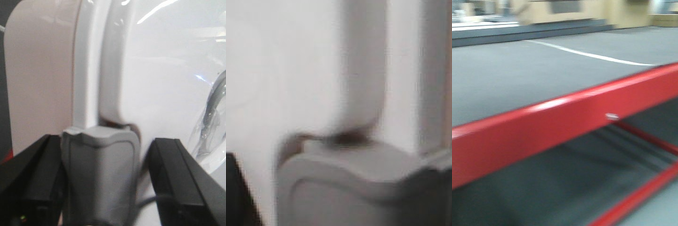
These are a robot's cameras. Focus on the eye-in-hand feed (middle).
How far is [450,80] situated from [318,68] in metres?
0.023

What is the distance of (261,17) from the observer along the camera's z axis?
0.334 ft

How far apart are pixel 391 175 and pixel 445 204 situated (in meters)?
0.013

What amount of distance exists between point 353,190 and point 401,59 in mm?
22

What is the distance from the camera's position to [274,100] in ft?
0.346

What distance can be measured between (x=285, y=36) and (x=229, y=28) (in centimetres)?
1.9

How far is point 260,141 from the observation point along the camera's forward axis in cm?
11.3

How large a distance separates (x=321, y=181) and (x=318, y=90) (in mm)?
16

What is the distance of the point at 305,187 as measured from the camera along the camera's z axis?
0.322 ft

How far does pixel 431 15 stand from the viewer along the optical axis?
0.085 meters

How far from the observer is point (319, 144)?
3.91 inches

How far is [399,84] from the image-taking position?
92mm

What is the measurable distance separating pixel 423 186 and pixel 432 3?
0.029 m

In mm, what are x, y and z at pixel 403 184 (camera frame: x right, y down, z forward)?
(10, 11, 85)

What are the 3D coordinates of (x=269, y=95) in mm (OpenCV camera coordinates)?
(-14, -4, 106)

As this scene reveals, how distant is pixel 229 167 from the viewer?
0.105 metres

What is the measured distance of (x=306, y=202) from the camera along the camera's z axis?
99 millimetres

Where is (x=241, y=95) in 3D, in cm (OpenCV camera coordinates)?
(-2.1, -0.4, 11.5)
